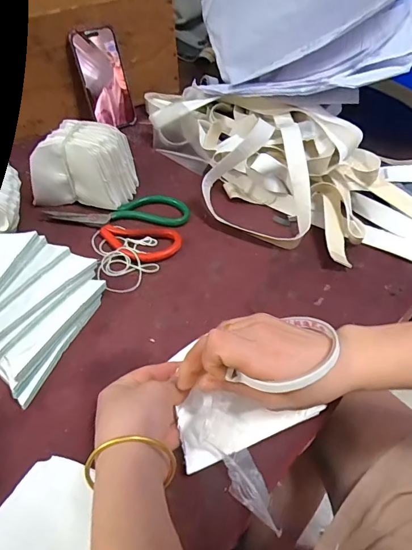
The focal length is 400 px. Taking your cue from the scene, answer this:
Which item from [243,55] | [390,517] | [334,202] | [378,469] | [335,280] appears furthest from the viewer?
[243,55]

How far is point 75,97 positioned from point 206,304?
17.75 inches

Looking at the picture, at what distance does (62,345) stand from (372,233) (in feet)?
1.249

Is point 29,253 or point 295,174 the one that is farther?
point 295,174

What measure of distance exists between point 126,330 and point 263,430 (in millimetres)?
166

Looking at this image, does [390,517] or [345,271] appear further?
[345,271]

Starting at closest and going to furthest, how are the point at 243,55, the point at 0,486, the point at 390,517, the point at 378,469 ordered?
the point at 0,486, the point at 390,517, the point at 378,469, the point at 243,55

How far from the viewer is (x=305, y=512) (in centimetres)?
54.3

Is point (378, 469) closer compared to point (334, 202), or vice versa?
point (378, 469)

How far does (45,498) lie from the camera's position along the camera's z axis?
0.310m

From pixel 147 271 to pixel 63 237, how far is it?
133 millimetres

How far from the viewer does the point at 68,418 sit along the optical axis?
13.93 inches

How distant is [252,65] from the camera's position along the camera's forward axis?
2.291ft

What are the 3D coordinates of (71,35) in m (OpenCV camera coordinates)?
(-0.198, -0.353, 0.592)

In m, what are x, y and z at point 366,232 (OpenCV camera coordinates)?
(0.200, -0.053, 0.498)

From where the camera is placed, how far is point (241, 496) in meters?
0.308

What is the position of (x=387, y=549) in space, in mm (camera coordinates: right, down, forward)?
(158, 238, 349)

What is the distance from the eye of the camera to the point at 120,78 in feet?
2.133

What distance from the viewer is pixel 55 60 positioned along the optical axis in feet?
2.012

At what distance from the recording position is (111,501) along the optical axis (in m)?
0.217

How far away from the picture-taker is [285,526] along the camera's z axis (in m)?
0.534

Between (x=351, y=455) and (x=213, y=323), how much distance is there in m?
0.218

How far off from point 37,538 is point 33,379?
0.126 meters
